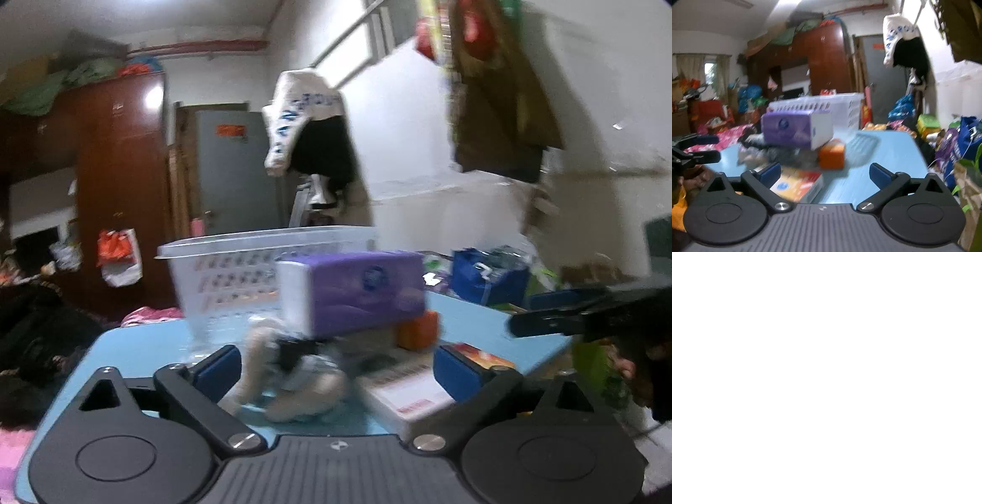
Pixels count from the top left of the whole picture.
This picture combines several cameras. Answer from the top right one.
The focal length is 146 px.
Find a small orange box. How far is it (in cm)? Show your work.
Position in the image: (831, 156)
Opposite edges: (818, 154), (845, 154)
Size in pixels = 845 − 818 = 27 px
True size ≈ 4.8 cm
Depth = focal length × true size ÷ size in pixels = 146 × 4.8 ÷ 27 = 26.0 cm
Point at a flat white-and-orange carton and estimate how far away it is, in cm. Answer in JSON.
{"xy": [798, 184], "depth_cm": 17.8}
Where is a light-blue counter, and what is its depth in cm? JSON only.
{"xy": [891, 153], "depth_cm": 29.7}
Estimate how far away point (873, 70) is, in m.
2.423
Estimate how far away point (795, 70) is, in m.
3.191
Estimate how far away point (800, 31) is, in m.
2.434
